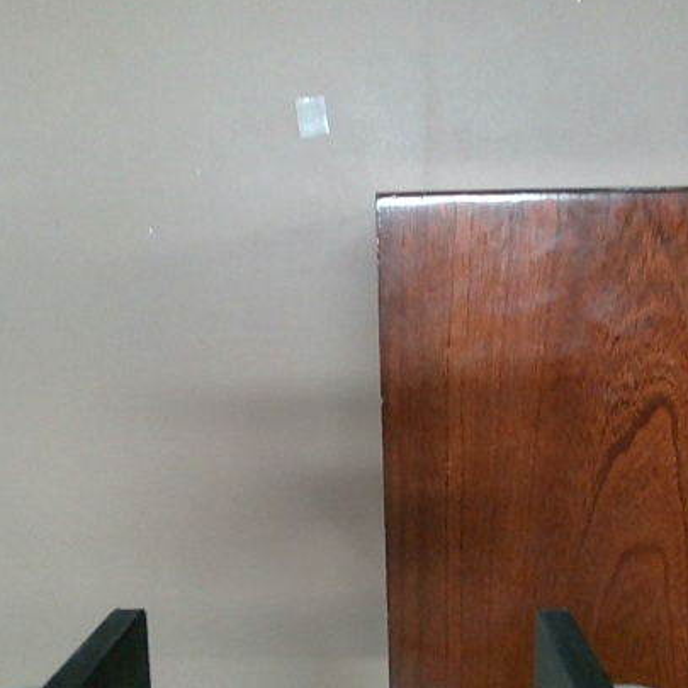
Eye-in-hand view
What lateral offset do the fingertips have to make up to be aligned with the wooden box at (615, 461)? For the fingers to line up with the wooden box at (615, 461), the hand should shift 5.6 in to the right.
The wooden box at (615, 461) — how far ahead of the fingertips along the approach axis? The axial distance from the jaws to the wooden box at (615, 461) is 8.3 in.
